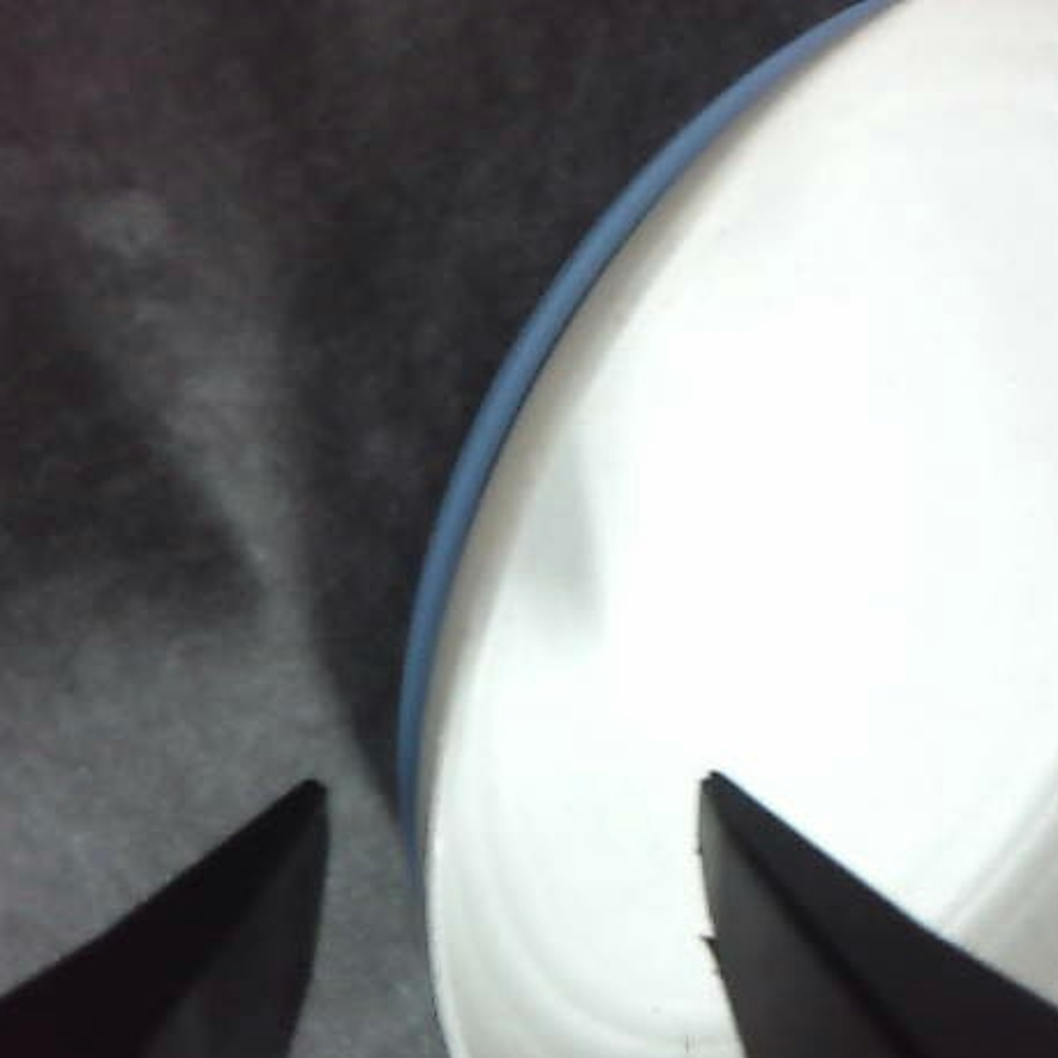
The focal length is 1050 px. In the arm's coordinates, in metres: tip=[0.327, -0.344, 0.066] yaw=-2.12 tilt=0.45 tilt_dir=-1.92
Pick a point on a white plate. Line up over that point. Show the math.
White plate: pixel (855, 525)
Going straight down, the gripper lands at: (449, 730)
Gap right in the picture ≈ 0.076 m
Gap up in the picture ≈ 0.019 m
Picture right, in the arm's axes = (cos(yaw), sin(yaw)) = (cos(-2.12), sin(-2.12)) = (-0.522, -0.853)
Picture up, in the arm's axes = (-sin(yaw), cos(yaw)) = (0.853, -0.522)
Move = gap right × picture right + gap up × picture up = 0.076 × (-0.522, -0.853) + 0.019 × (0.853, -0.522) = (-0.023, -0.075) m
New position = tip + move = (0.327, -0.344) + (-0.023, -0.075) = (0.304, -0.419) m
Distance to move = √((-0.023)² + (-0.075)²) = 0.078 m
Already lined up (within 0.02 m)? 0.078 ≥ 0.02, so no
